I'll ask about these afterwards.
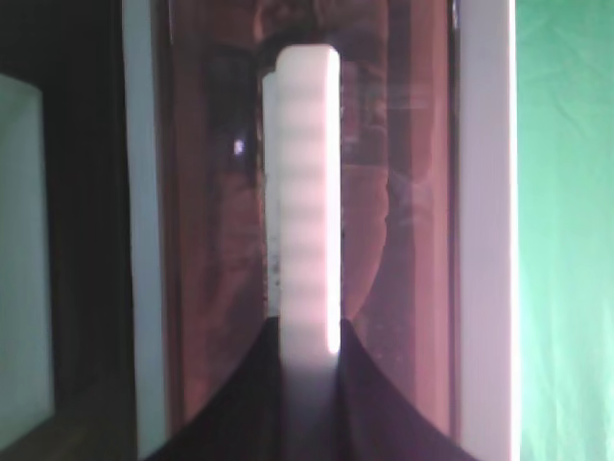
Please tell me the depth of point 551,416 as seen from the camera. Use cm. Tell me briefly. The distance from the camera to point 551,416 is 31.0 cm.
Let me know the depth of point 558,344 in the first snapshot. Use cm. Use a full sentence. From the look of it, point 558,344 in the first snapshot is 30.8 cm from the camera.
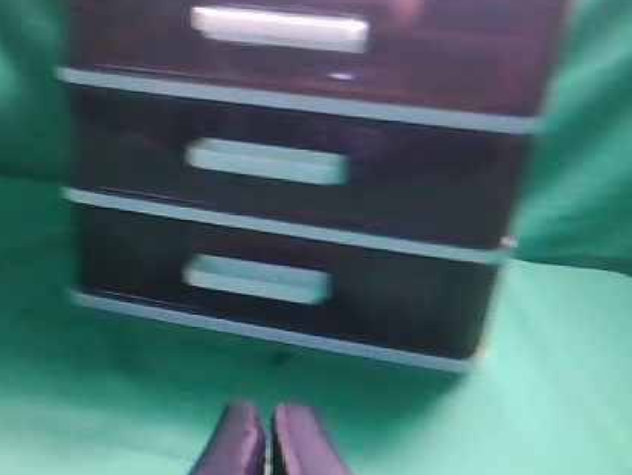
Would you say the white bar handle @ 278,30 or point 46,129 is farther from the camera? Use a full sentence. Of the pair the white bar handle @ 278,30 and point 46,129, the one farther out is point 46,129.
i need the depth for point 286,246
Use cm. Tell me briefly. Point 286,246 lies at roughly 49.7 cm from the camera.
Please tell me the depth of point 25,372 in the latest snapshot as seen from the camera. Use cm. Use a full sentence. The camera is separated from point 25,372 in the latest snapshot by 47.4 cm.
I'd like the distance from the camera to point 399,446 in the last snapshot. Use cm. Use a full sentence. The image puts point 399,446 in the last snapshot at a depth of 44.5 cm.
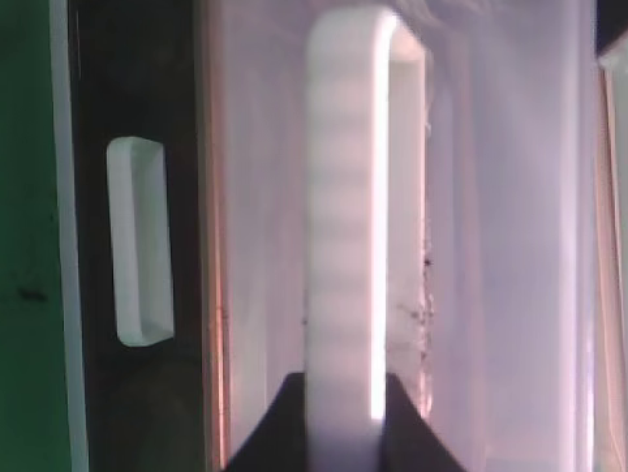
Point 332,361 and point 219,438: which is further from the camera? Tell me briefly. For point 332,361 versus point 219,438, the deeper object is point 219,438.
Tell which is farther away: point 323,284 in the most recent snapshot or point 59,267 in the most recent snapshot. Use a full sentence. Out of point 323,284 in the most recent snapshot and point 59,267 in the most recent snapshot, the one further from the camera is point 59,267 in the most recent snapshot.
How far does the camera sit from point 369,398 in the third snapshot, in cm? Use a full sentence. The distance from the camera to point 369,398 in the third snapshot is 9.2 cm.
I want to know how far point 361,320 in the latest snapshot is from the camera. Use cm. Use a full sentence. Point 361,320 in the latest snapshot is at a depth of 9.2 cm.
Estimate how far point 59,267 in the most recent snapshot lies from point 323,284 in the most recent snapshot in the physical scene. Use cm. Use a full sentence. distance from point 323,284 in the most recent snapshot to point 59,267 in the most recent snapshot is roughly 25.3 cm
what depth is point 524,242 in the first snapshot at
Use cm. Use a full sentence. From where the picture was taken, point 524,242 in the first snapshot is about 30.4 cm away.
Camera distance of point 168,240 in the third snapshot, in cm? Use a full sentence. Looking through the camera, point 168,240 in the third snapshot is about 28.0 cm away.
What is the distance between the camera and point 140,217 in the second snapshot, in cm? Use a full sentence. Point 140,217 in the second snapshot lies at roughly 51.0 cm from the camera.
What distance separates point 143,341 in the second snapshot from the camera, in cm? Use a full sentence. In camera coordinates, point 143,341 in the second snapshot has a depth of 51.5 cm.
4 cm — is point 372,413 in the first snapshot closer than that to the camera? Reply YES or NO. NO.
